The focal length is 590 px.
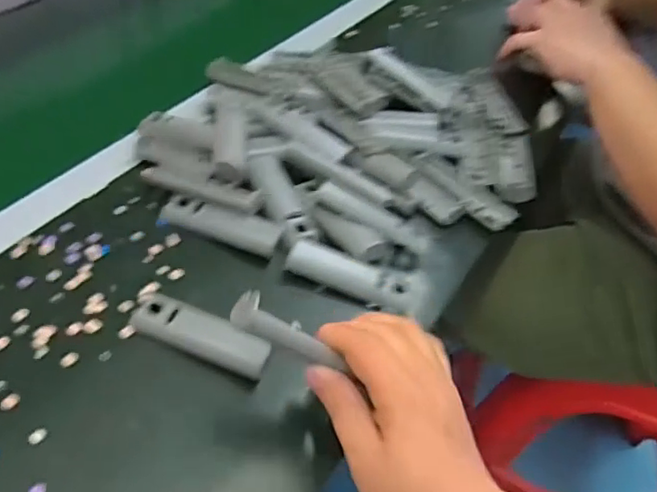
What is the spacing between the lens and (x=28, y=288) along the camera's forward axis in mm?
422

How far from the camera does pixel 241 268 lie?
0.486 m

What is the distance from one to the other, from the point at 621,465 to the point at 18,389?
1445 mm

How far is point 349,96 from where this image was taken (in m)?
0.662

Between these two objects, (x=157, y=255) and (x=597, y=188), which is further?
(x=597, y=188)

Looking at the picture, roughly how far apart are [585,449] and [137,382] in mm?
1347

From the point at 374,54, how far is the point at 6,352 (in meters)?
0.509

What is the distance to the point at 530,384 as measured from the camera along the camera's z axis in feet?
3.691

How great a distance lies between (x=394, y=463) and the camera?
0.317 meters

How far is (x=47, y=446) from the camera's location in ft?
1.131

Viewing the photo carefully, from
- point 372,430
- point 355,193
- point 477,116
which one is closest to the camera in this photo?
point 372,430

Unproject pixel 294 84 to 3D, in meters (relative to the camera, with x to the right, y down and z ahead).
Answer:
(-0.041, -0.181, 0.660)

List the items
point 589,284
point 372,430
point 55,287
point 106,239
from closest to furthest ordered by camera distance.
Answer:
point 372,430 < point 55,287 < point 106,239 < point 589,284

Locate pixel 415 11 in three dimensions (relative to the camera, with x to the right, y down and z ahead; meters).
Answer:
(0.124, -0.348, 0.909)

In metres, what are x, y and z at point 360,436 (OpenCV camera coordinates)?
(0.017, 0.108, 0.335)

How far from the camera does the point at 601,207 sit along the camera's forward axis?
910mm

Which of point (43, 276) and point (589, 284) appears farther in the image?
point (589, 284)

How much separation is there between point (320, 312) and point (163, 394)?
15.1 cm

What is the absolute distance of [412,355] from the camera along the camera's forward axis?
1.147 ft

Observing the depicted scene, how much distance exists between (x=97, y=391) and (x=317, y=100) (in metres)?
0.405

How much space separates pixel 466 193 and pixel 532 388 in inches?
25.72

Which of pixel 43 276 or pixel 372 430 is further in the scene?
pixel 43 276

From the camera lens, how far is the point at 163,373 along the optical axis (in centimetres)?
39.7
